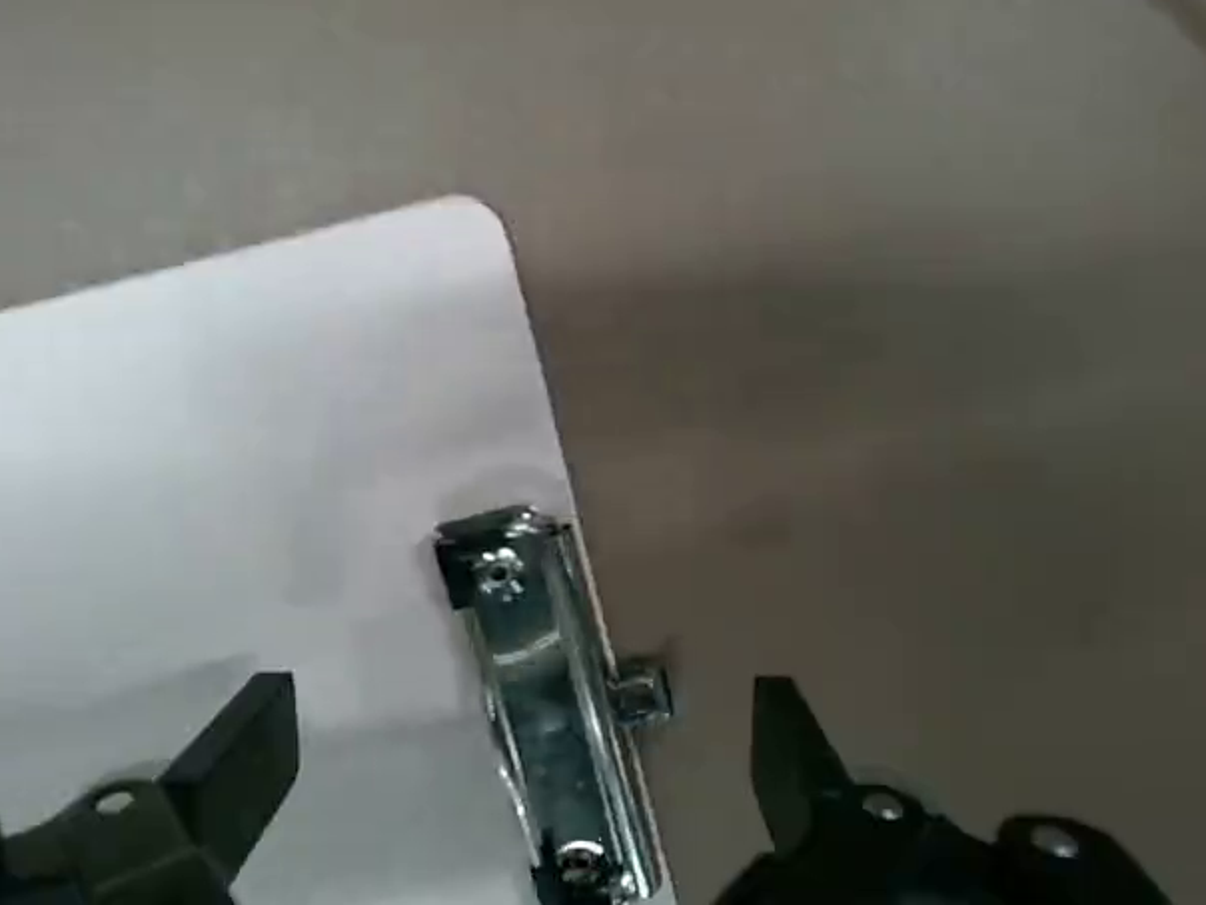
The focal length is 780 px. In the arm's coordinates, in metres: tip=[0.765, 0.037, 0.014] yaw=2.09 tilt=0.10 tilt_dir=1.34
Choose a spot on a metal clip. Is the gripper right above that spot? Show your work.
Metal clip: pixel (564, 710)
Spot straight below the gripper: (529, 666)
Offset right in the picture ≈ 0.008 m
Offset up in the picture ≈ -0.010 m
Picture right, in the arm's axes = (cos(yaw), sin(yaw)) = (cos(2.09), sin(2.09)) = (-0.496, 0.868)
Picture up, in the arm's axes = (-sin(yaw), cos(yaw)) = (-0.868, -0.496)
Move = offset right · picture right + offset up · picture up = 0.008 · (-0.496, 0.868) + (-0.010) · (-0.868, -0.496) = (0.005, 0.012) m
Goal = tip + move = (0.765, 0.037) + (0.005, 0.012) = (0.770, 0.049) m
Length of the move = √(0.005² + 0.012²) = 0.013 m
Lined up (within 0.02 m)? 0.013 < 0.02, so yes
